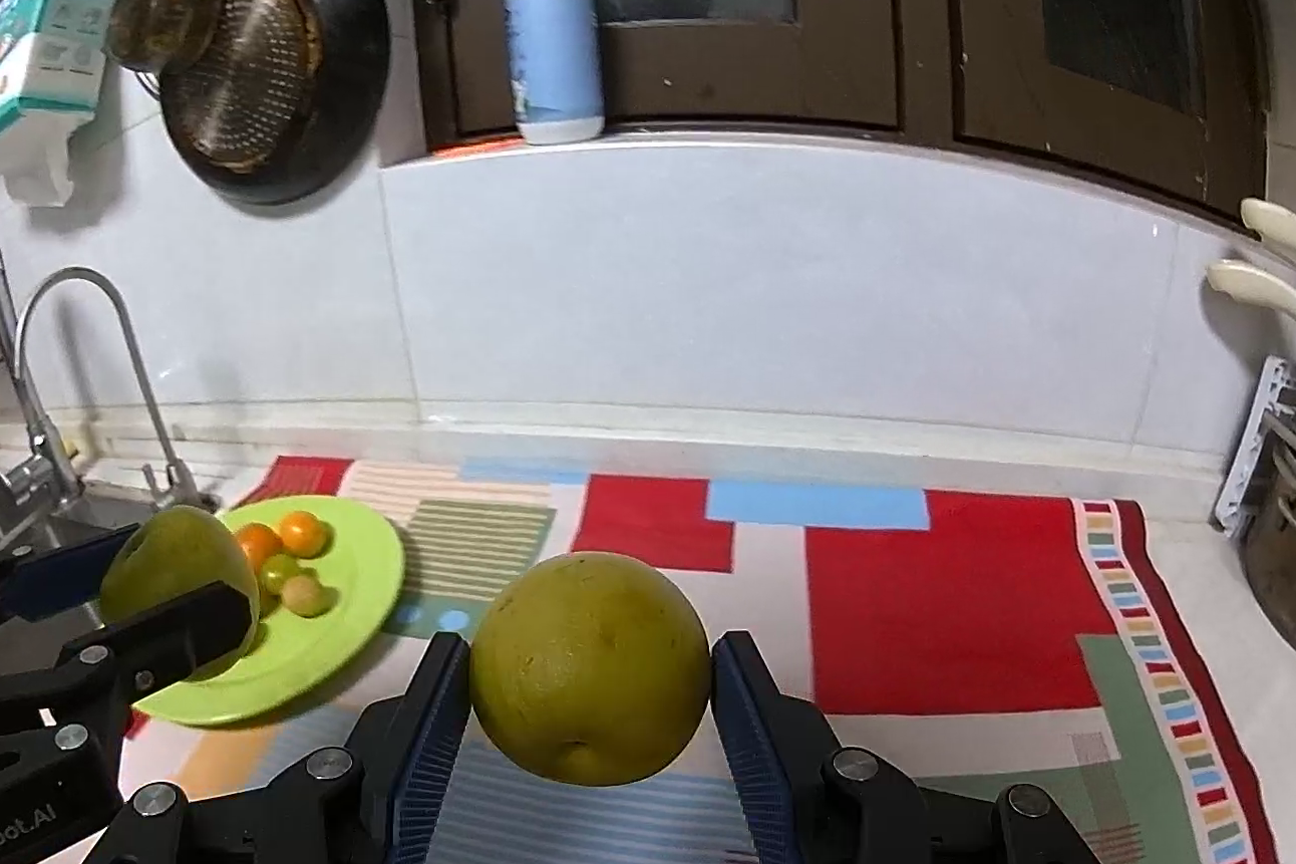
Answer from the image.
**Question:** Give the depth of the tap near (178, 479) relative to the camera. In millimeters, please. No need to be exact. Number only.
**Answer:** 466

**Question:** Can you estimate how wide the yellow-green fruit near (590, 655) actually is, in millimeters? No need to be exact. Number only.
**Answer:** 44

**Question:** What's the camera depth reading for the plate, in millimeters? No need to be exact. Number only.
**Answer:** 323

